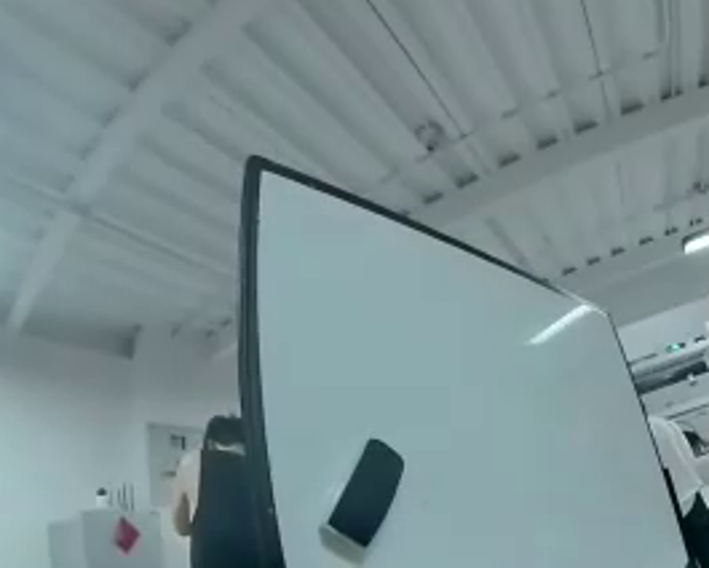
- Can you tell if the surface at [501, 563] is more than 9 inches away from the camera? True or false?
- true
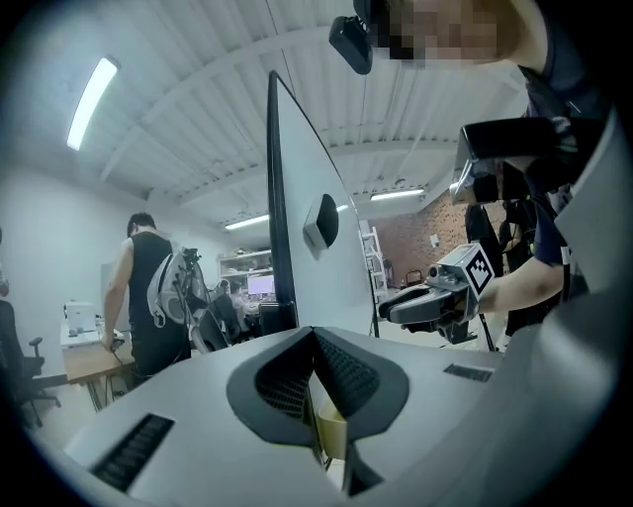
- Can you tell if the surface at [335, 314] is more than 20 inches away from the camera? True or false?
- false
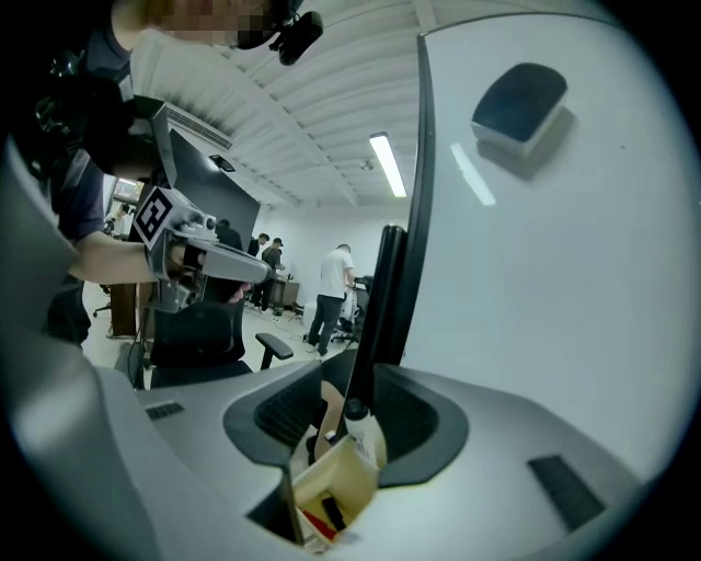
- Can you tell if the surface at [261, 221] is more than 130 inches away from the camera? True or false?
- true
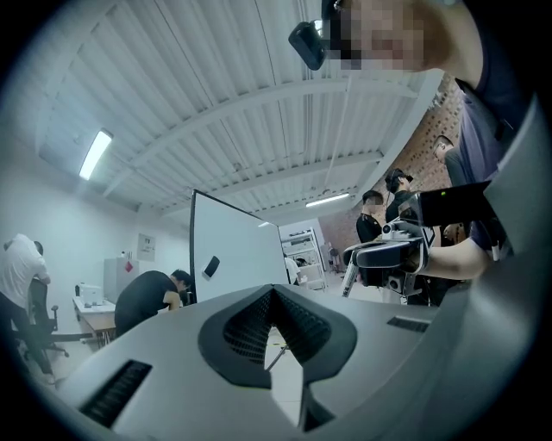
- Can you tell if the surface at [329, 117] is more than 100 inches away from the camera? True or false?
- false
